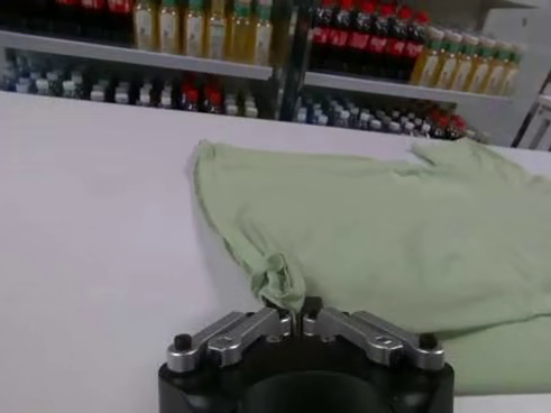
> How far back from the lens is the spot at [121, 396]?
about 19.8 cm
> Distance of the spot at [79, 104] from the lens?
about 50.3 cm
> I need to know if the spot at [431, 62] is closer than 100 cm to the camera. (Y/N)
N
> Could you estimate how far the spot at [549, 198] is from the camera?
about 52.2 cm
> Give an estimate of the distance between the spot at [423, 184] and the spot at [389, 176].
about 4.5 cm
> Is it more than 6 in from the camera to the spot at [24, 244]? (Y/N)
Y
